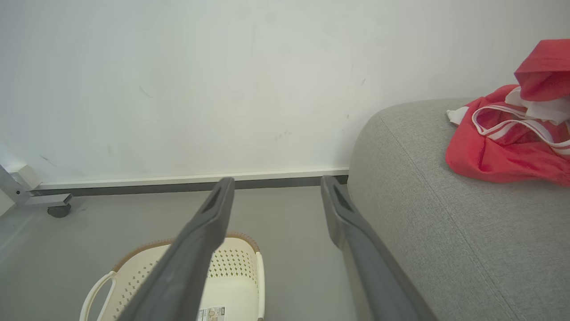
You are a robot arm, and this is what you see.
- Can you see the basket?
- Yes
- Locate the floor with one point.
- (x=294, y=231)
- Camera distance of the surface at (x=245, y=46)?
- 51.6 cm
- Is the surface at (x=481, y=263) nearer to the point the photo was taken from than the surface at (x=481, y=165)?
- Yes
